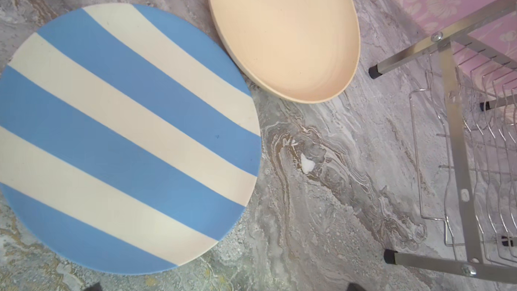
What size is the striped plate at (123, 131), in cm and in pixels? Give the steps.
Actual span ≈ 20.0 cm
Edges: (65, 256), (183, 20)
Span in the image = √((183 - 65)² + (256 - 20)²) = 264 px
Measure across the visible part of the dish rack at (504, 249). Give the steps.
Actual span ≈ 23.7 cm
Edges: (474, 12), (474, 277)
Span in the image = 277 - 12 = 265 px
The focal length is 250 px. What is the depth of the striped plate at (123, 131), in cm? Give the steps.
Distance = focal length × actual span / span in the image = 250 × 20.0 / 264 = 18.9 cm
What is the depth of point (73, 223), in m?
0.174
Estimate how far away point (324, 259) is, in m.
0.266
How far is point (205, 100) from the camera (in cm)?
23.1
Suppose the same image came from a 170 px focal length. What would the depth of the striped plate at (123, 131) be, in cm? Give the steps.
Distance = focal length × actual span / span in the image = 170 × 20.0 / 264 = 12.9 cm
